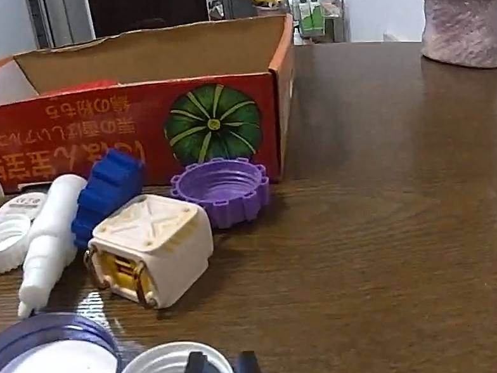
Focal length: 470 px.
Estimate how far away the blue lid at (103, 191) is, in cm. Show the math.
Physical size ≈ 4.5 cm
Edges: (71, 225), (136, 158)
Size in the image = √((136 - 71)² + (225 - 158)²) = 93 px
Distance = focal length × physical size / size in the image = 470 × 4.5 / 93 = 22.7 cm
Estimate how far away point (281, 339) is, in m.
0.19
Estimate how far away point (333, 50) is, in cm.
56.5
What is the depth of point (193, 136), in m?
0.28
